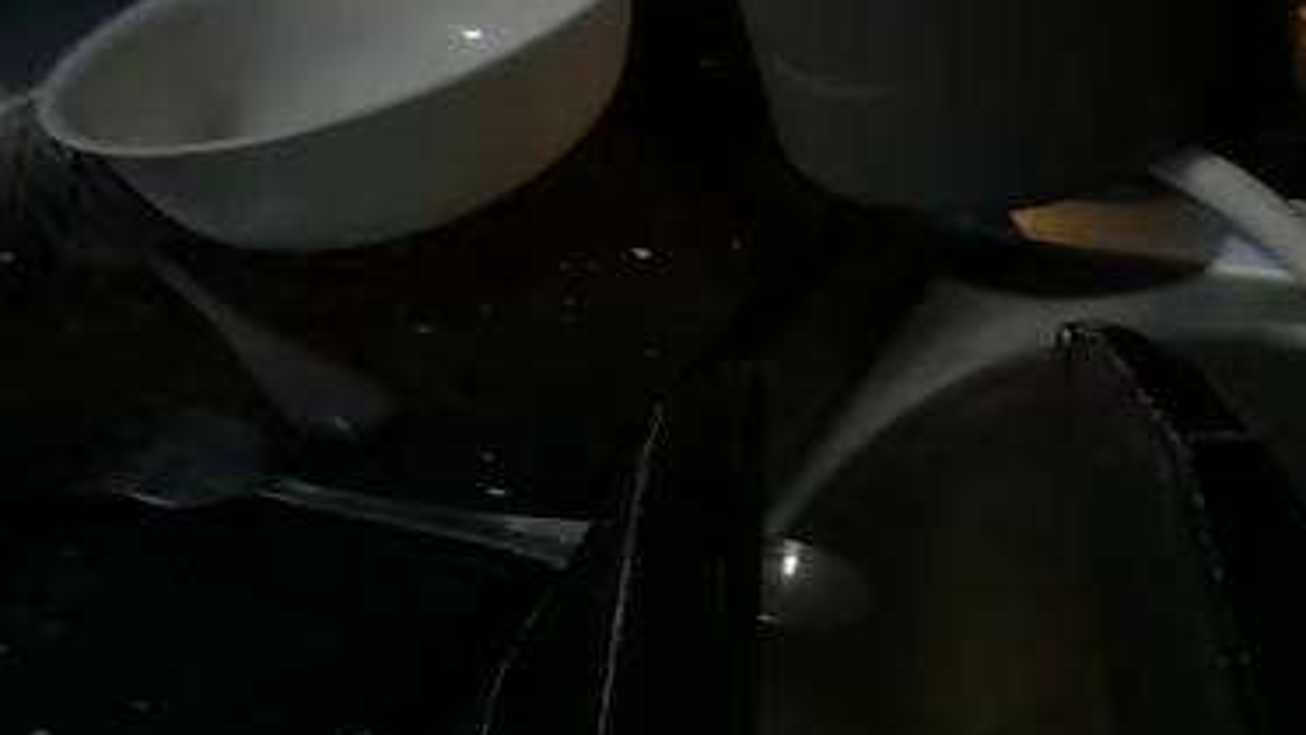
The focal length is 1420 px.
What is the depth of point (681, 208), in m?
0.337
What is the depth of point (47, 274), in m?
0.365
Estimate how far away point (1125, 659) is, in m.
0.088
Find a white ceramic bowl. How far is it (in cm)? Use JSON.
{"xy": [355, 50], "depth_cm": 41.1}
